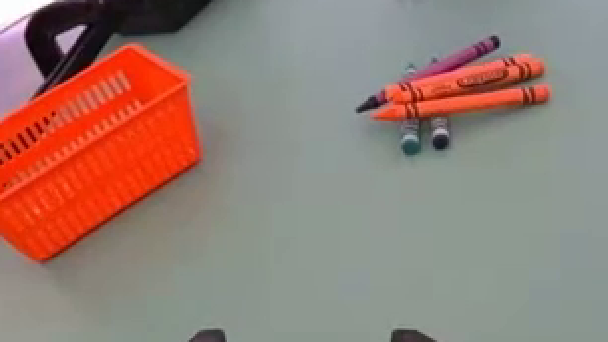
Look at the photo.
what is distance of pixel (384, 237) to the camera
31.8 centimetres
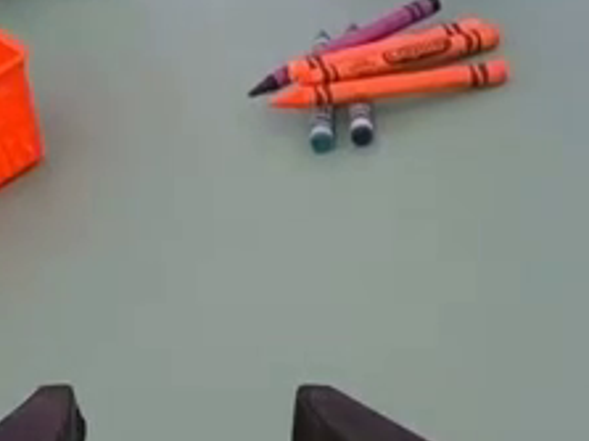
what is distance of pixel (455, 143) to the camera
35.3 centimetres
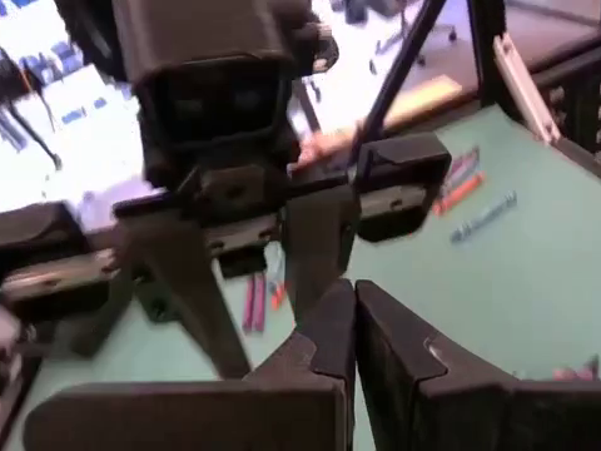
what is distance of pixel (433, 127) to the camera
60.5 centimetres
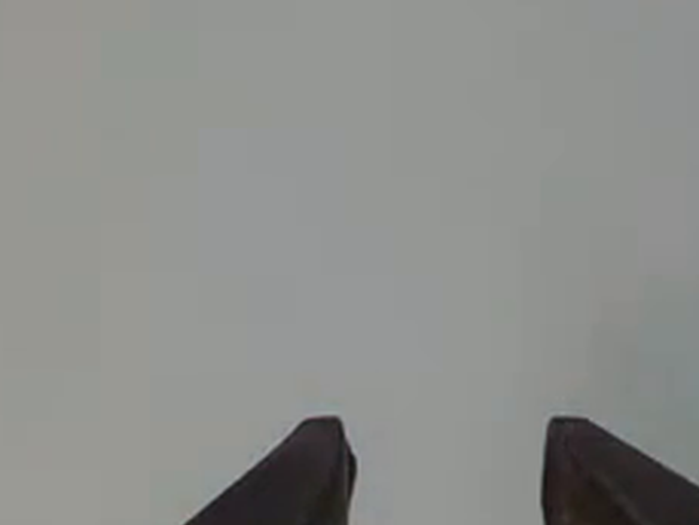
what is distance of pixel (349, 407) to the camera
18.7 centimetres
